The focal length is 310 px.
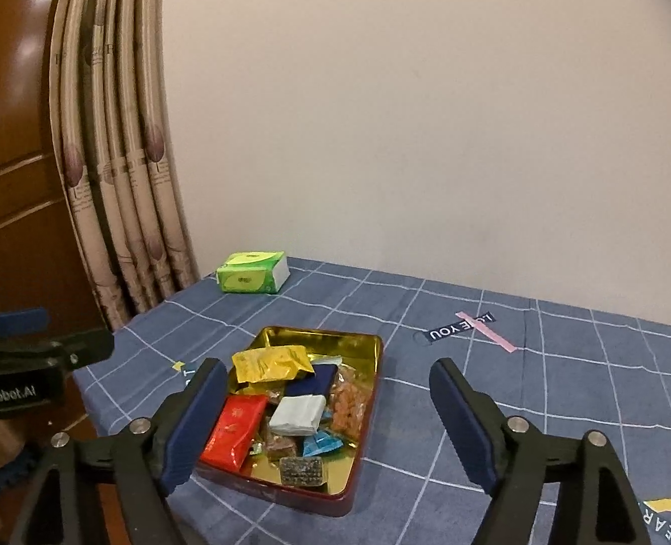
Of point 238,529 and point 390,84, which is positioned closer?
point 238,529

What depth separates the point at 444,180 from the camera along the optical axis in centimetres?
54.6

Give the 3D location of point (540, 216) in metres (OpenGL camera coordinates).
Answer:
(0.376, 0.104, -0.473)

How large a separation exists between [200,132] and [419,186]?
2.239ft

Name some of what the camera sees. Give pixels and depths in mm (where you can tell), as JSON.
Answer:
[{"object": "red packet", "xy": [233, 430], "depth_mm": 291}, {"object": "orange snack bag", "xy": [349, 405], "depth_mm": 323}, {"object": "gold-lined tin", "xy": [372, 364]}, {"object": "curtain", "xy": [123, 164], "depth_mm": 792}, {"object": "green tissue pack", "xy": [254, 274], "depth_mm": 617}, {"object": "blue sweet", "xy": [324, 444], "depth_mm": 283}]

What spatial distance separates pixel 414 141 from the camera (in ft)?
1.788

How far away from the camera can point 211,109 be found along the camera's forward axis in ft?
2.512

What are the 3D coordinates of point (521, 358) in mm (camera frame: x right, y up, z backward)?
(278, -125, -387)

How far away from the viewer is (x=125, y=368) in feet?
1.371

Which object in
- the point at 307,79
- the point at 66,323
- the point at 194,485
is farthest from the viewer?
the point at 66,323

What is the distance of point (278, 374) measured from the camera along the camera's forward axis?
13.26 inches

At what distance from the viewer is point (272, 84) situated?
2.097ft

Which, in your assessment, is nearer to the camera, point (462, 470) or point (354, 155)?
point (462, 470)

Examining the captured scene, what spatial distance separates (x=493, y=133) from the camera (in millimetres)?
461

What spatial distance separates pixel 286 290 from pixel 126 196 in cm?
67.7

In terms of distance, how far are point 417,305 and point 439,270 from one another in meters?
0.117

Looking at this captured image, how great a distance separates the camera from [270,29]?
0.575 metres

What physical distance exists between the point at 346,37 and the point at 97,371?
31.64 inches
